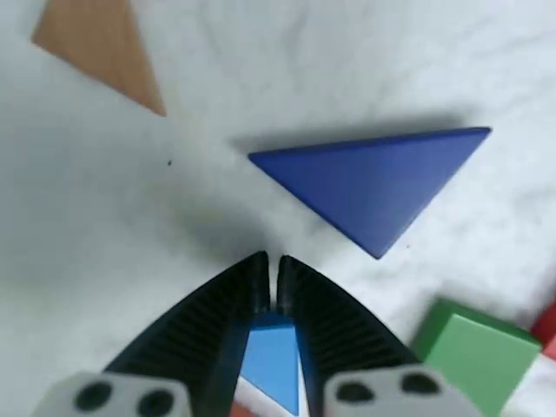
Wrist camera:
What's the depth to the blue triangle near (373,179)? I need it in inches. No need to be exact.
The camera is separated from the blue triangle near (373,179) by 4 inches.
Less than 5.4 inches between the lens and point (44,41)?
Yes
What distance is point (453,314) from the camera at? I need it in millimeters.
The depth of point (453,314) is 125 millimeters.
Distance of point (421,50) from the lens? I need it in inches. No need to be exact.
The depth of point (421,50) is 4 inches.
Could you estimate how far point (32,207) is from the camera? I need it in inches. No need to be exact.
The distance from the camera to point (32,207) is 4 inches.
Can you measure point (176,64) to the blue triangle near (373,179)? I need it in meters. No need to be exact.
Straight-line distance, point (176,64) to the blue triangle near (373,179): 0.06 meters.
